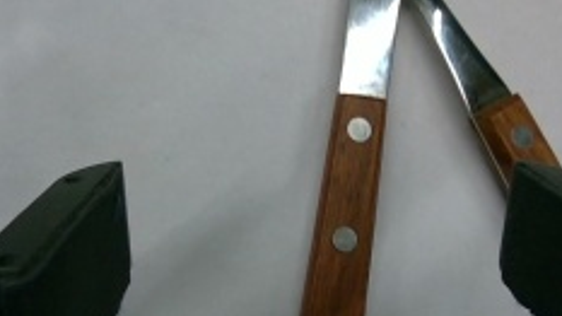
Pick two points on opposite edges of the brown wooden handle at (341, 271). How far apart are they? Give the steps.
Actual span ≈ 1.4 cm
Edges: (309, 268), (367, 275)
Span in pixels = √((367 - 309)² + (275 - 268)²) = 58 px
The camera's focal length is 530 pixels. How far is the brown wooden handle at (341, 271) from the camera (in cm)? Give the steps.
Depth = focal length · actual span / span in pixels = 530 · 1.4 / 58 = 12.8 cm
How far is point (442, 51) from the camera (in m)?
0.143
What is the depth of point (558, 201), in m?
0.082
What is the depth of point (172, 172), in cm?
13.6
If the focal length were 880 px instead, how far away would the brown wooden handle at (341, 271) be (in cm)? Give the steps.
Depth = focal length · actual span / span in pixels = 880 · 1.4 / 58 = 21.2 cm
